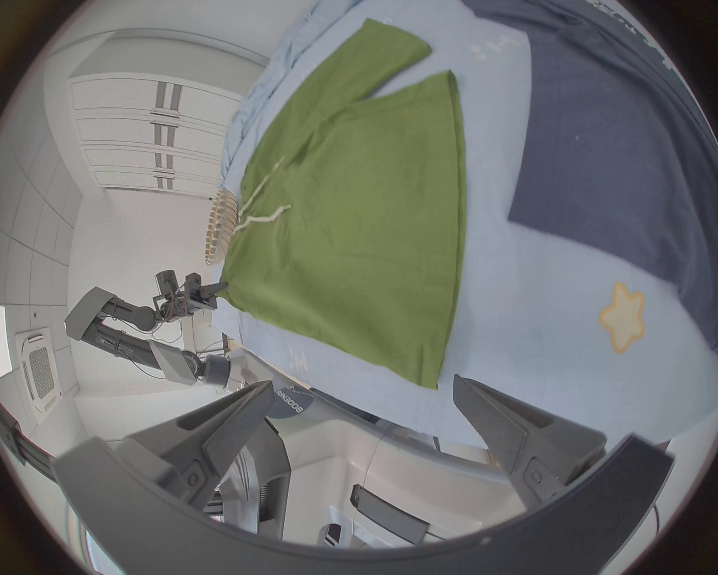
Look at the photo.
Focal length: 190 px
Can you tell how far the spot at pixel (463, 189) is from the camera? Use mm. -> ~113 millimeters.
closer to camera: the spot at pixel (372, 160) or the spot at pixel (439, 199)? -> The spot at pixel (439, 199).
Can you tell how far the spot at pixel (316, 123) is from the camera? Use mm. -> ~197 millimeters.
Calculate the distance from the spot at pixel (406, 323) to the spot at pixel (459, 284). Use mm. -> ~46 millimeters.
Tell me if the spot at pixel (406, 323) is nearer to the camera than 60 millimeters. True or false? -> False.
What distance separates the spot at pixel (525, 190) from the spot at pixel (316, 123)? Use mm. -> ~240 millimeters.
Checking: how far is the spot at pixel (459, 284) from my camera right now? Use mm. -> ~121 millimeters.
